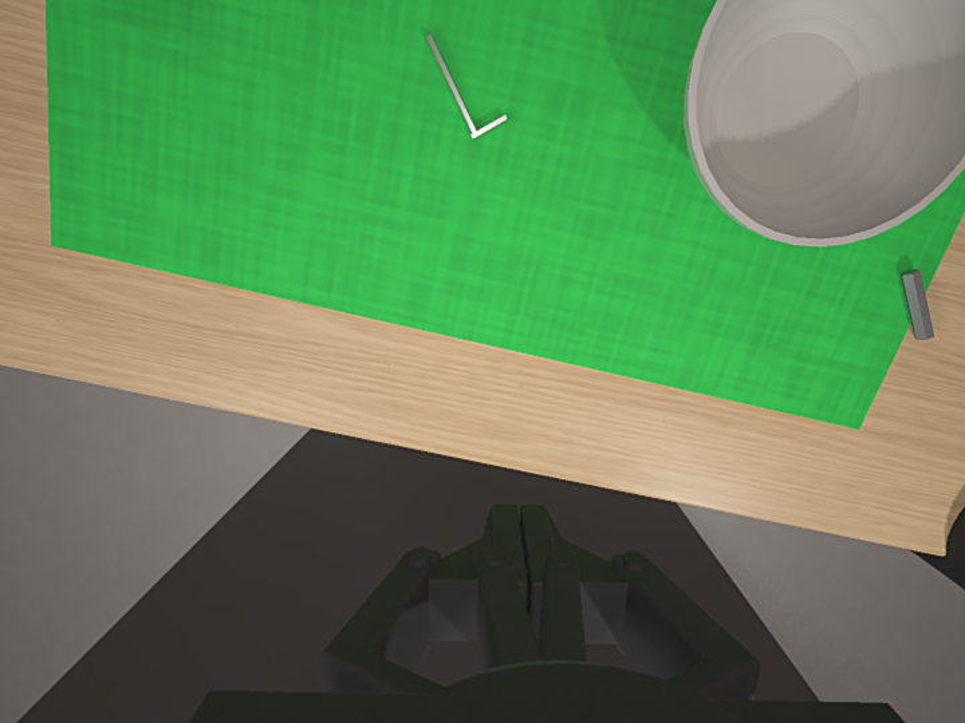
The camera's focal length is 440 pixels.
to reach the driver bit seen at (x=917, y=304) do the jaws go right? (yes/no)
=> Yes.
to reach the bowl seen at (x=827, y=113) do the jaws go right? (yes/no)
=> Yes.
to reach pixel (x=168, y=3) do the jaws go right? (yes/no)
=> No.
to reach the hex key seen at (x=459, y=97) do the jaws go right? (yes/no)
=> No.
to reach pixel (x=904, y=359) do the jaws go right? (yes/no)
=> Yes.
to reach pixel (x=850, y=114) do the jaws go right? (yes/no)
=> Yes.
